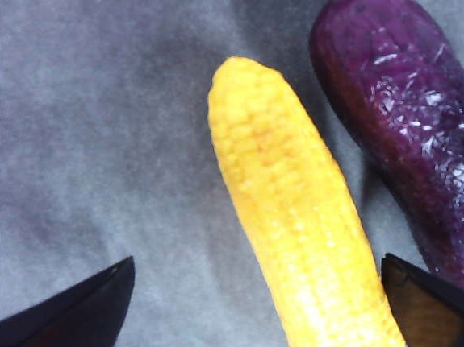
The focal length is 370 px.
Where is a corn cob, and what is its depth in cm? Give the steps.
Pixel: (302, 226)
Opposite edges: (251, 244), (354, 205)
Span in pixels = √((354 - 251)² + (244 - 205)²) = 110 px
Real span ≈ 3.6 cm
Depth = focal length × real span / span in pixels = 370 × 3.6 / 110 = 12.1 cm
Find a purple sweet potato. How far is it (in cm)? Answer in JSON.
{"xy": [415, 137], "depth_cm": 11.4}
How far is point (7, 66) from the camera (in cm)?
12.7
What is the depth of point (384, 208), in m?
0.160
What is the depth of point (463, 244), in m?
0.129
